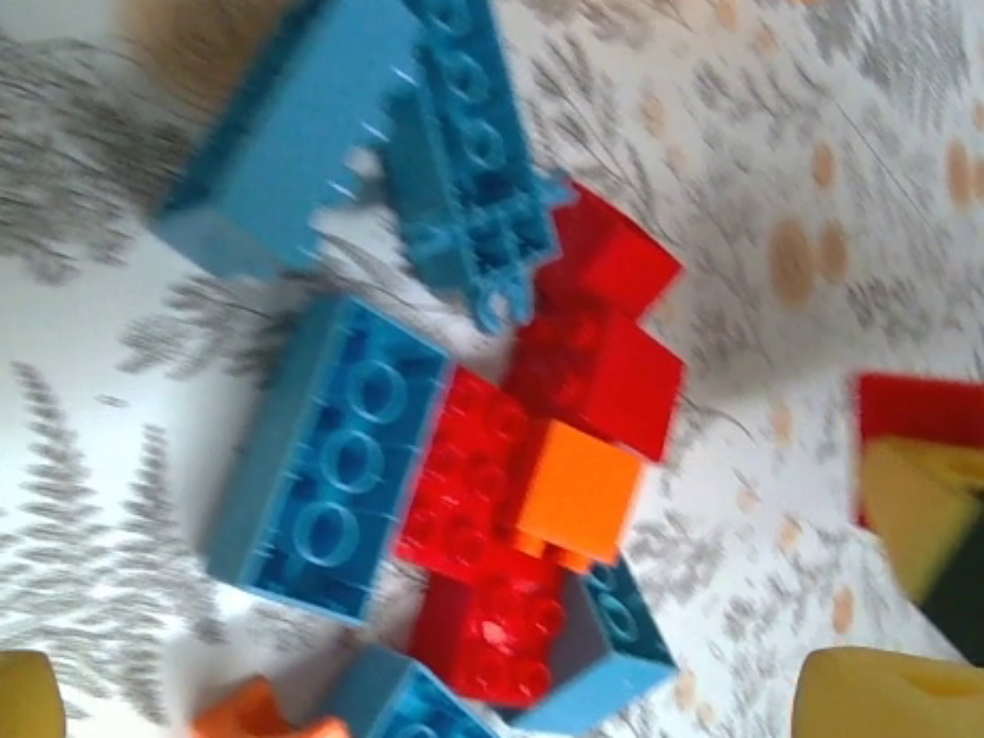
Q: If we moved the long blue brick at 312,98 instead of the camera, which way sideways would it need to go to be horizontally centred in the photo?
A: right
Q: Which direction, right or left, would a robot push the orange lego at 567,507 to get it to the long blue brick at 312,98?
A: left
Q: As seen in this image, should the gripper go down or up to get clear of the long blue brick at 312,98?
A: down
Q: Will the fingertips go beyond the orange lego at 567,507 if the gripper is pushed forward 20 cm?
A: yep
